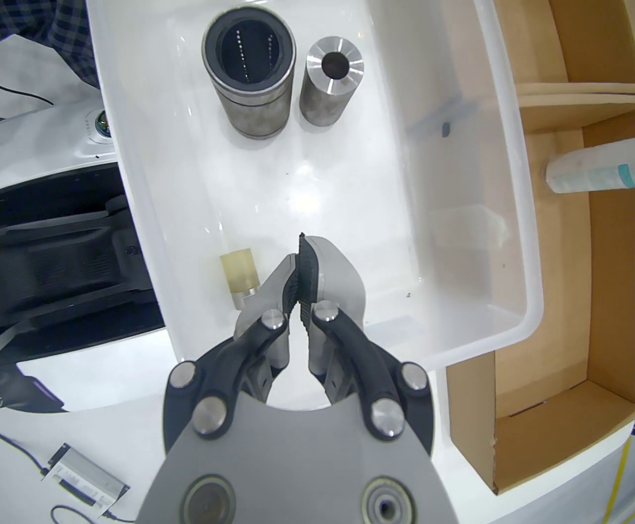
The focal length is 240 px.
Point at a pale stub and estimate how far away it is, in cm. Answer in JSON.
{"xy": [239, 274], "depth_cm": 19.9}
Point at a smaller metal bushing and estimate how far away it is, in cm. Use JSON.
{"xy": [332, 82], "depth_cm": 15.0}
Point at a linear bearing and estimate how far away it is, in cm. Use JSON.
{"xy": [249, 74], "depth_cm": 16.0}
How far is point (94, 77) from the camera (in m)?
0.390
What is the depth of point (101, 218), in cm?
48.8
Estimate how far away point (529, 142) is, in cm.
21.9
